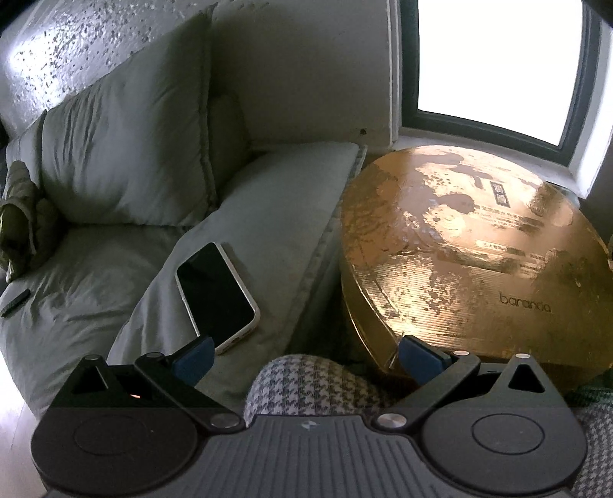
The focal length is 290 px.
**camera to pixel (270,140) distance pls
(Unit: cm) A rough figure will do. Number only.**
65

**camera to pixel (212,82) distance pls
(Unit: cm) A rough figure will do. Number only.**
54

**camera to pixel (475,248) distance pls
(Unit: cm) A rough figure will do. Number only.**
22

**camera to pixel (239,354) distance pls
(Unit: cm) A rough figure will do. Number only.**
30

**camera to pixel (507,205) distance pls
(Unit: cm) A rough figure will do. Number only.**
26

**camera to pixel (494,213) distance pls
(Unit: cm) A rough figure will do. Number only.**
25

